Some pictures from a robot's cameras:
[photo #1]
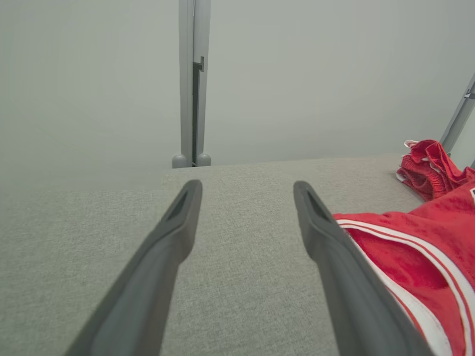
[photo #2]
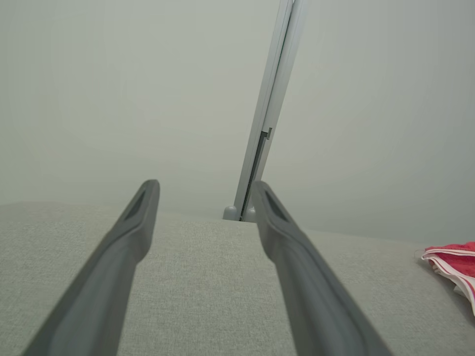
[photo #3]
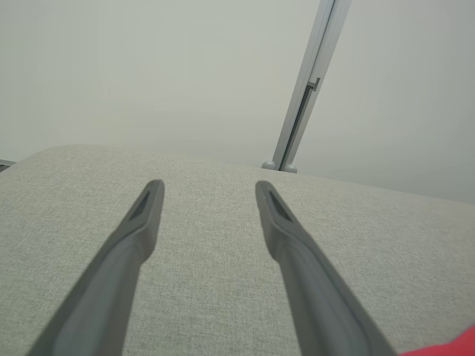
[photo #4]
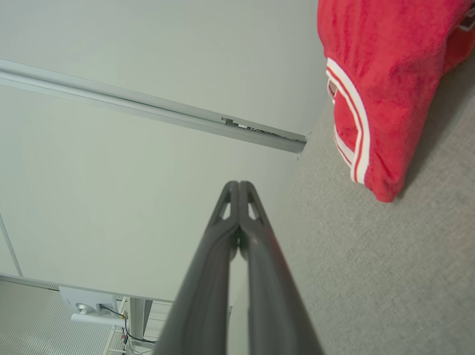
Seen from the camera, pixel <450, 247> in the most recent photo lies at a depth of 14.4 cm.
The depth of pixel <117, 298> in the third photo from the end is 6.4 cm.
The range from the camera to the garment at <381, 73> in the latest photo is 15.5 cm.
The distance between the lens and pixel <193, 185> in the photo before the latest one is 36.7 cm.
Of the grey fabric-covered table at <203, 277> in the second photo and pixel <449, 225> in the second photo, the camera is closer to the grey fabric-covered table at <203, 277> in the second photo.
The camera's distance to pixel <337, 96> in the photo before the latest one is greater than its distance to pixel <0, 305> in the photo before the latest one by 52.5 cm.
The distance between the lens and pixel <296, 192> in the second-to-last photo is 40.3 cm.
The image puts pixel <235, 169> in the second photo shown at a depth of 76.3 cm.
